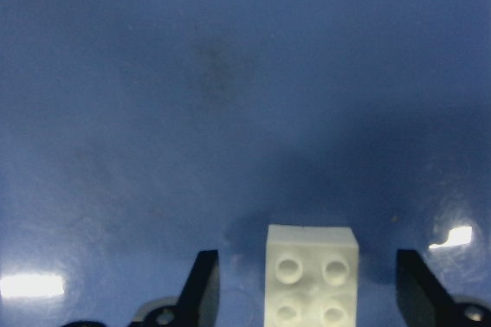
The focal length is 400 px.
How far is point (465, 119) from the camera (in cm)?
15.6
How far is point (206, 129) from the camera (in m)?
0.16
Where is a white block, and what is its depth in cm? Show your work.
Position in the image: (310, 261)
Edge pixels: (266, 275), (357, 278)
Apparent size = sqrt((357 - 266)^2 + (278 - 275)^2) = 91 px
Actual size ≈ 3.2 cm
Distance = focal length * actual size / apparent size = 400 * 3.2 / 91 = 14.1 cm
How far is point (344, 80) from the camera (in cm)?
15.7
